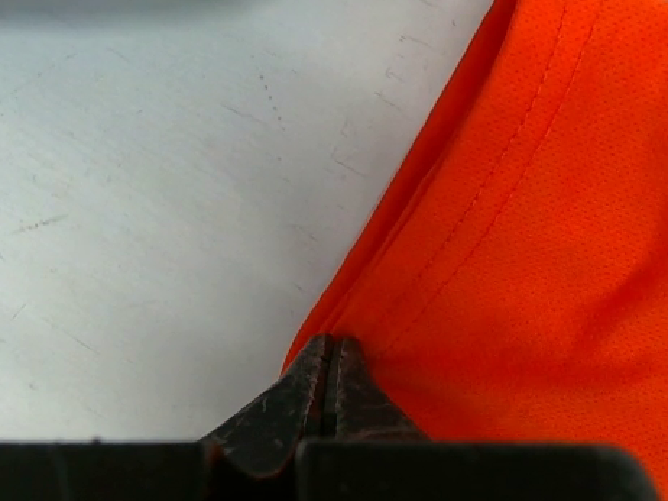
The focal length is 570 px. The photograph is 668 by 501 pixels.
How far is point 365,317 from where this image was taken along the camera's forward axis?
0.15m

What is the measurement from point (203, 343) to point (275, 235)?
0.04 m

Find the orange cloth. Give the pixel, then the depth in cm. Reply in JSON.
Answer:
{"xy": [599, 223], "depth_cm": 13.8}

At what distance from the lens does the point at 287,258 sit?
15.6cm

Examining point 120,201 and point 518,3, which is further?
point 120,201

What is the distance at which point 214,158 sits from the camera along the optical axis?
0.16m

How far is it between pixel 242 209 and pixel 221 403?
0.06 metres

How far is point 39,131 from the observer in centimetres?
16.9

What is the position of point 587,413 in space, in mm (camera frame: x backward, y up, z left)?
(-140, -42, -65)

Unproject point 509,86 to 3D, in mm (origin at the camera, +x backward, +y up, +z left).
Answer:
(-138, 40, -42)

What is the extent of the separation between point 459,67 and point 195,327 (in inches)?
3.91

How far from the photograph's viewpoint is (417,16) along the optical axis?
147mm

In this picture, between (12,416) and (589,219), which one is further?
(12,416)

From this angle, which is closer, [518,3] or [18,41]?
[518,3]

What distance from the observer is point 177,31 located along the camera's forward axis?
160 mm

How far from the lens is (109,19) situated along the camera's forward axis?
6.45 inches

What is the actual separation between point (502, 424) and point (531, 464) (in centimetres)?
12.1

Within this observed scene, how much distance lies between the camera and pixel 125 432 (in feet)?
0.55
